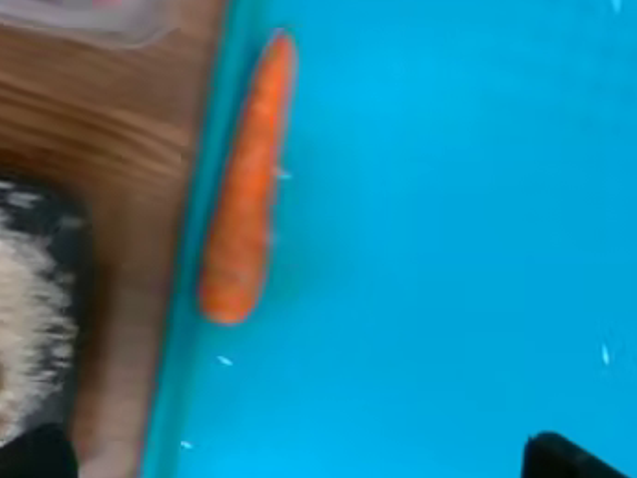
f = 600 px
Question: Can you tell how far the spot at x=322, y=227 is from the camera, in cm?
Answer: 28.6 centimetres

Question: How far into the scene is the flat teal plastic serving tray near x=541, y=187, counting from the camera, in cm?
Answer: 29.9 centimetres

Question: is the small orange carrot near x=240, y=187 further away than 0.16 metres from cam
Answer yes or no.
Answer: Yes

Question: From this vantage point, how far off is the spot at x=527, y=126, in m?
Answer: 0.292 metres

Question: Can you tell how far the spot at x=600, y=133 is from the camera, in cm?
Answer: 29.9 centimetres

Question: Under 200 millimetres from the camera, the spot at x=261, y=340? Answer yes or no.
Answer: No

